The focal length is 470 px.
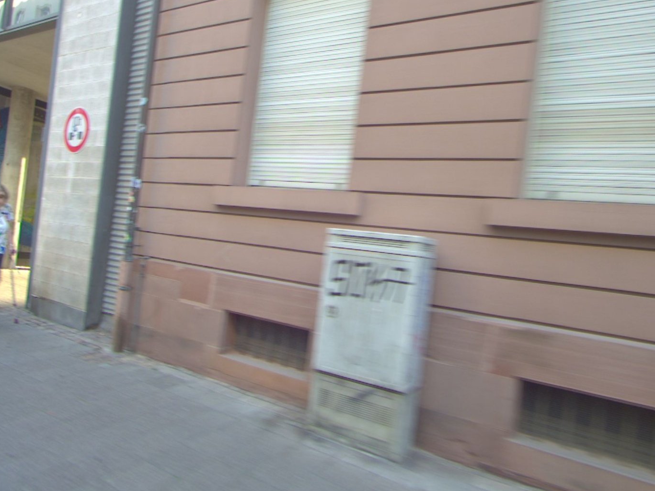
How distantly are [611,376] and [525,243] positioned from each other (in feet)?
3.17

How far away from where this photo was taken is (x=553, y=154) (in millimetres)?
3463

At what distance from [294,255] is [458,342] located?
164 centimetres

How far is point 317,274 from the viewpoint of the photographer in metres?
4.15

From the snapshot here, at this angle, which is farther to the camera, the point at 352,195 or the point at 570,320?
the point at 352,195

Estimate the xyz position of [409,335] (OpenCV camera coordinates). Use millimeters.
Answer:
(570, 598, 3262)

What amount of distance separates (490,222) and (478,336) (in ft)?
2.60

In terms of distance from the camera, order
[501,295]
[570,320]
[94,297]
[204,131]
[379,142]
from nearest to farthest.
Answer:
[570,320] → [501,295] → [379,142] → [204,131] → [94,297]

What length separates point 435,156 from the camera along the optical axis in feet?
12.0

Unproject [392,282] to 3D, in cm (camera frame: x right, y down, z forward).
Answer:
(46, 25, 334)

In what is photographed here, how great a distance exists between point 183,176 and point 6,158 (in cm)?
873

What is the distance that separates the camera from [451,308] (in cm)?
351

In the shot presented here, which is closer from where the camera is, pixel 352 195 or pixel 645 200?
pixel 645 200

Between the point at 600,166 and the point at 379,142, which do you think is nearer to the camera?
the point at 600,166

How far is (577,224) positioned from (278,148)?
2824 mm

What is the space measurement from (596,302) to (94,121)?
5883 mm

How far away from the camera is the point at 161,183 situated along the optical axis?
5.29m

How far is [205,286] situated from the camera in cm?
476

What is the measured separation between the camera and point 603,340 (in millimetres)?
2971

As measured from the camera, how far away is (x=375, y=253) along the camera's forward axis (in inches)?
135

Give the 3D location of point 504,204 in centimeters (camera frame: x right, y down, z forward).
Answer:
(124, -27, 332)

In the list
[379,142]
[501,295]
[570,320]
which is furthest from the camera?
[379,142]

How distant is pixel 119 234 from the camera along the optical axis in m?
6.02
